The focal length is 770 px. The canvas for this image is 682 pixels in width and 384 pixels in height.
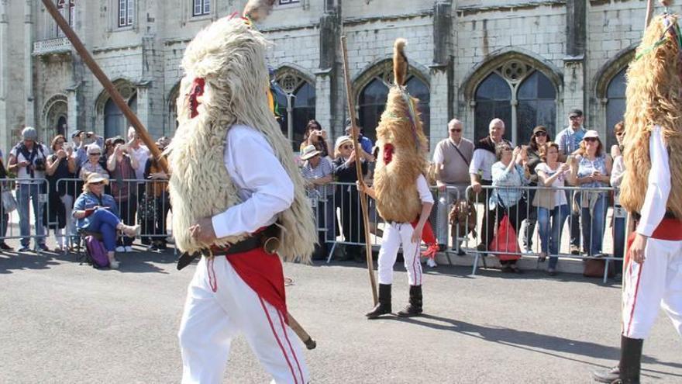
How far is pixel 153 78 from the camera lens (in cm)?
2838

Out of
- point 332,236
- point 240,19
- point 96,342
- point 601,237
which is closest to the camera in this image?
point 240,19

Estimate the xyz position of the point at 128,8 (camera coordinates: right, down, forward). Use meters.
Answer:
(-8.39, -7.24, 30.28)

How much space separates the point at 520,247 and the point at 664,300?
17.5 feet

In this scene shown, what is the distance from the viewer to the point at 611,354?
5816 millimetres

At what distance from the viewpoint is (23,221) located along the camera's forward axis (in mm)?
11719

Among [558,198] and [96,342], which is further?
[558,198]

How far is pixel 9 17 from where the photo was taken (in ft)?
110

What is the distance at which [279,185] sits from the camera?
343 cm

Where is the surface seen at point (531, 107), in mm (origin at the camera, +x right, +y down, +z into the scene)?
(5390, -2393, 21766)

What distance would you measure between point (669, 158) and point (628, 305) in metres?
0.90

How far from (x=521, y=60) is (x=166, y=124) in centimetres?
1374

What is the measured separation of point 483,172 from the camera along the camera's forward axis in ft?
33.9

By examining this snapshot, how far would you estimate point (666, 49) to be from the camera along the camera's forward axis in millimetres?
4582

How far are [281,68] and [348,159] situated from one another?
1530 cm

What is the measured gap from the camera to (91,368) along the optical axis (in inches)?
211

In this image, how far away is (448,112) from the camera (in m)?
22.1

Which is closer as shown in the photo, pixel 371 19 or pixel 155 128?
pixel 371 19

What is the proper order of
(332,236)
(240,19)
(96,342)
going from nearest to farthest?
1. (240,19)
2. (96,342)
3. (332,236)

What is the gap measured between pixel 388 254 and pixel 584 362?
201cm

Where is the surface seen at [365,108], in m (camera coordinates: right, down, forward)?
(0.78, -2.68, 24.64)

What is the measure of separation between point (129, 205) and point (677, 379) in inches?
348
